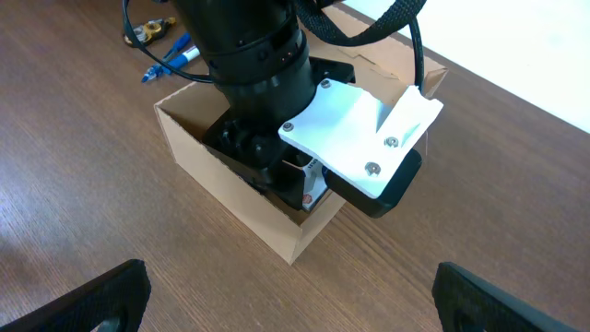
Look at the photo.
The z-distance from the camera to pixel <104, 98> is 16.7 inches.
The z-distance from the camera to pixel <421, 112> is 6.4 inches.
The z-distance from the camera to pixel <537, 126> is 18.9 inches.
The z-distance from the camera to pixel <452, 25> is 20.9 inches.
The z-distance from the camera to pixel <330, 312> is 11.7 inches.
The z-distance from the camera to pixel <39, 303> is 10.9 inches.
